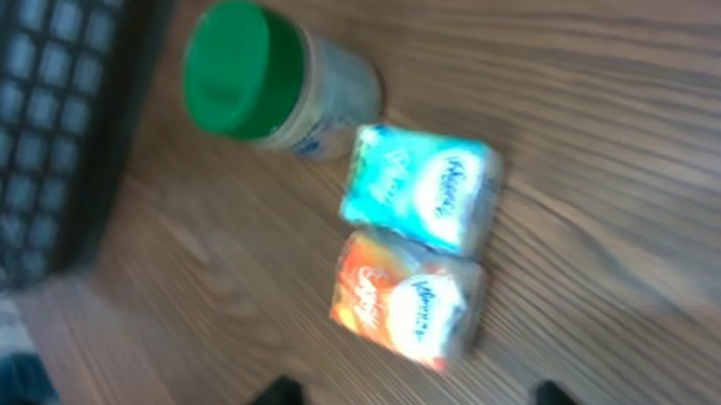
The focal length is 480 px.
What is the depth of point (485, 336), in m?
0.23
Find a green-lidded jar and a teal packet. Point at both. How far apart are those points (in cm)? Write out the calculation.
Green-lidded jar: pixel (282, 91), depth ≈ 21.7 cm
Teal packet: pixel (425, 178), depth ≈ 21.6 cm
Gap across the image ≈ 7.7 cm
Depth gap = 21.7 - 21.6 = 0.1 cm
Distance = √(gap across the image² + depth gap²) = √(7.7² + 0.1²) = 7.7 cm
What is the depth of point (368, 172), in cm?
23.5
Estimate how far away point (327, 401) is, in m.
0.29
